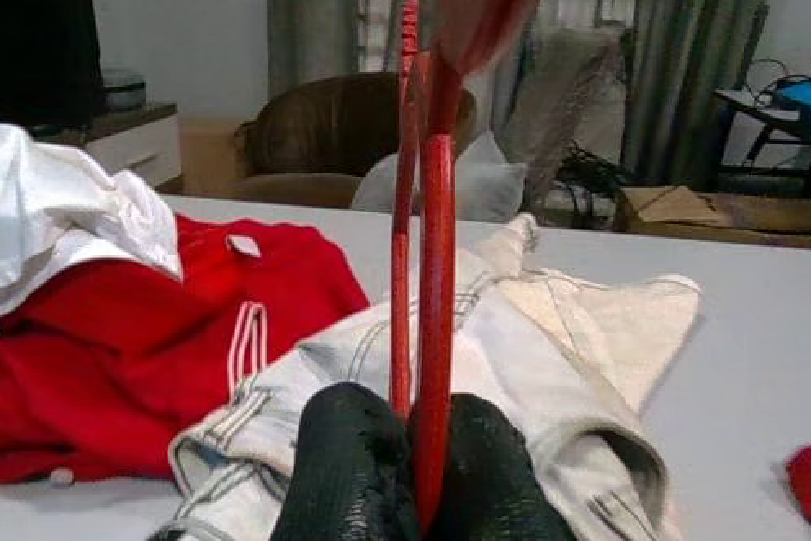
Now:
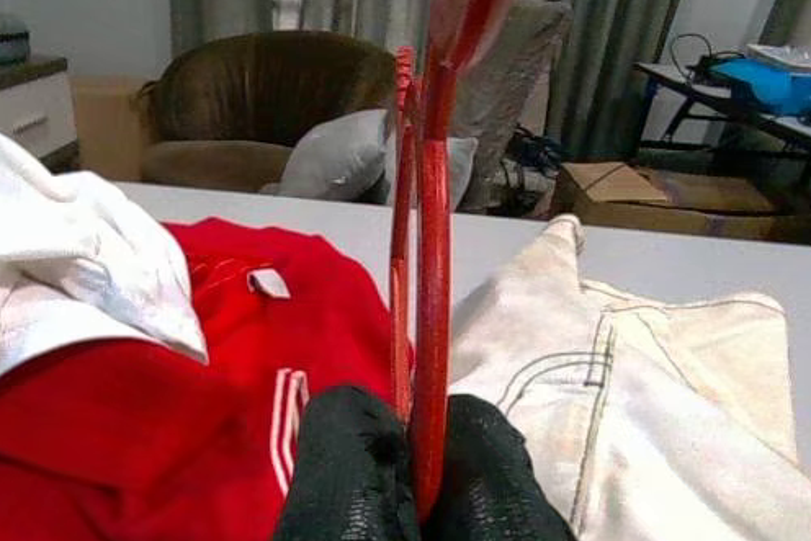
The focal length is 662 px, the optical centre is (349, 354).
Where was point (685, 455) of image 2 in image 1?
[498, 352]
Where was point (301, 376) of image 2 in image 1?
[260, 307]
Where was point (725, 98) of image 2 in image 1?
[793, 121]
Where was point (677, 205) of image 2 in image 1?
[734, 225]
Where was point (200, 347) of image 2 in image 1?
[176, 271]
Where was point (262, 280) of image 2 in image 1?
[237, 242]
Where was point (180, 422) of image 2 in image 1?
[160, 315]
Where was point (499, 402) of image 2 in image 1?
[384, 322]
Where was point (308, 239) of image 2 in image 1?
[300, 228]
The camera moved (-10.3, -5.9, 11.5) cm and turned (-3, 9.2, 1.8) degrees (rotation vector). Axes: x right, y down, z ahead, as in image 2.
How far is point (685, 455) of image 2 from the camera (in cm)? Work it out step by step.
Same point in image 1: (498, 352)
Lens distortion: small
Corrected for the turn = (498, 352) rotated by (3, -9.2, -1.8) degrees = (389, 315)
Shift in x = 389 - 685 = -296 px
Pixels from centre = 389 - 349 = 40 px
Depth = (focal length · move right - pixels from centre · move ahead) / shift = (662 · (-10.3) - 40 · 11.5) / (-296) = (-6818.6 - 460) / (-296) = -7278.6 / (-296) = 24.6 cm
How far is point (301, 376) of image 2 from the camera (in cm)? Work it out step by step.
Same point in image 1: (260, 307)
Lens distortion: small
Corrected for the turn = (260, 307) rotated by (3, -9.2, -1.8) degrees = (146, 274)
Shift in x = 146 - 301 = -155 px
Pixels from centre = 146 - 349 = -203 px
Depth = (focal length · move right - pixels from centre · move ahead) / shift = (662 · (-10.3) - (-203) · 11.5) / (-155) = (-6818.6 - (-2334.5)) / (-155) = -4484.1 / (-155) = 28.9 cm
